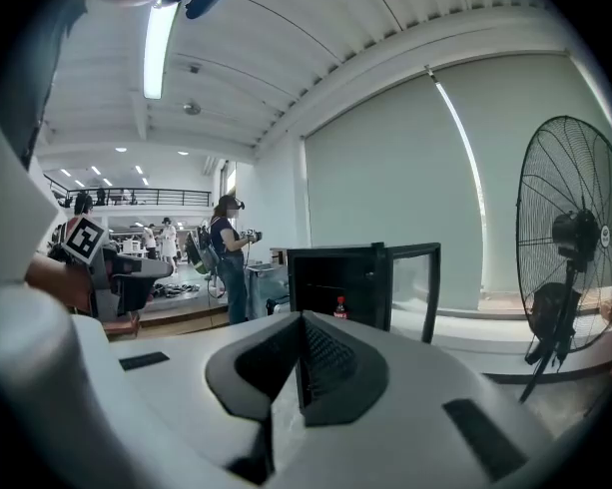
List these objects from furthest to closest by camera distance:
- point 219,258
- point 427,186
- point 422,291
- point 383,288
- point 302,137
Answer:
point 302,137 > point 219,258 > point 427,186 > point 422,291 > point 383,288

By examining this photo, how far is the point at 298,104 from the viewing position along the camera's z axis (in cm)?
151.2

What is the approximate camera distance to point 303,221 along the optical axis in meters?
1.868

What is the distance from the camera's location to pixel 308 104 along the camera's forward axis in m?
1.406

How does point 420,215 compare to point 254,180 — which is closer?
point 420,215

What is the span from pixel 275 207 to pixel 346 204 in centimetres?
110.1

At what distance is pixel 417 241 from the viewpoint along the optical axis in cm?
104.5

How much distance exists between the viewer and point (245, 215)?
304.6cm

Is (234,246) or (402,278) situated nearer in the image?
(402,278)

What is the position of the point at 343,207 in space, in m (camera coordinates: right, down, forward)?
(0.401, -0.395, 1.533)

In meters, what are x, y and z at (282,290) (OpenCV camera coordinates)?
(-0.267, 0.520, 1.636)

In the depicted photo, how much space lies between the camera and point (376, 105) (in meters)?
1.088

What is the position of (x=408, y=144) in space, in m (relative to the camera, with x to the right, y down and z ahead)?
(0.875, -0.843, 0.978)

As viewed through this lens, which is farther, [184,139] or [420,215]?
[184,139]

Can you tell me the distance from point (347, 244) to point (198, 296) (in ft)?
8.150

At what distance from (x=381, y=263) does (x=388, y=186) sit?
107.1 centimetres

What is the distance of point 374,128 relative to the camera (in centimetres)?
116.4

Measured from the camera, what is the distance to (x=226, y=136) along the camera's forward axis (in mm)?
2061

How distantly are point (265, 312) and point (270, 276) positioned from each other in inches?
14.59

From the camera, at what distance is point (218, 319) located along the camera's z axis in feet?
5.604

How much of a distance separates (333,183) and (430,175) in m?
0.971

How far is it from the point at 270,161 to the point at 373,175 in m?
1.717

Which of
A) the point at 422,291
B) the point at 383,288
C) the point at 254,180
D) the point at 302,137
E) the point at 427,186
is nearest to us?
the point at 383,288
